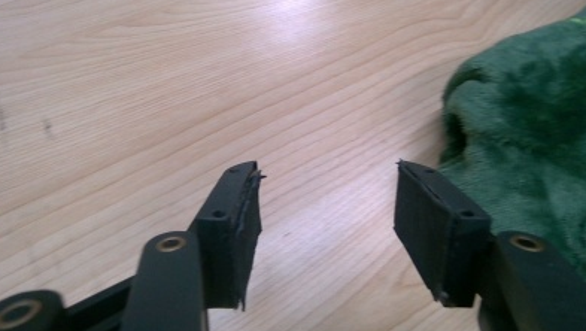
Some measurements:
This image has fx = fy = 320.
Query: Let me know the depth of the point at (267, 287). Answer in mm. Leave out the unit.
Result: 148
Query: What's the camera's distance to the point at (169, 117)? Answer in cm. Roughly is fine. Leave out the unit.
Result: 19
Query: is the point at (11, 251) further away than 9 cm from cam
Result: yes
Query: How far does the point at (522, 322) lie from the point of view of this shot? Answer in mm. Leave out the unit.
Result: 53
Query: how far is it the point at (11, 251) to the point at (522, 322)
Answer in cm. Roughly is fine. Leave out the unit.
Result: 19
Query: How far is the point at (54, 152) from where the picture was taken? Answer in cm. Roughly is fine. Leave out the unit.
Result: 17
